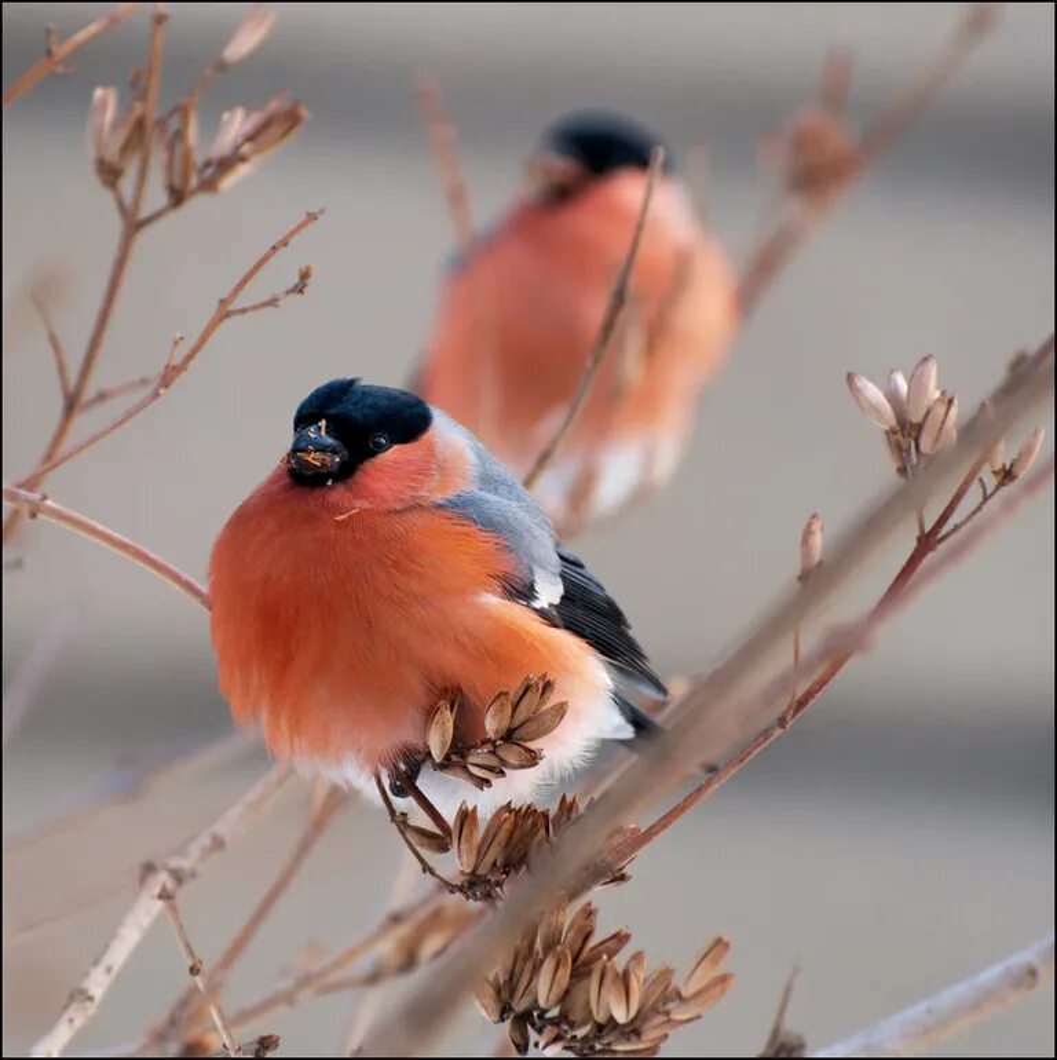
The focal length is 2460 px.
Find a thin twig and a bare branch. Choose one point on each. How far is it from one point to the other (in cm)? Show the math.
Thin twig: at (701, 724), depth ≈ 37.1 cm
Bare branch: at (604, 326), depth ≈ 53.2 cm
Offset in the image plane ≈ 7.4 cm
Depth offset = 53.2 − 37.1 = 16.1 cm
Total distance = √(offset in the image plane² + depth offset²) = √(7.4² + 16.1²) = 17.7 cm
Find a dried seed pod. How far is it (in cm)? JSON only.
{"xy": [101, 120], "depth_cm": 50.3}
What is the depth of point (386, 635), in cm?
52.4
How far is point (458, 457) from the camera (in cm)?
57.6
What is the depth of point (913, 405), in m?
0.43
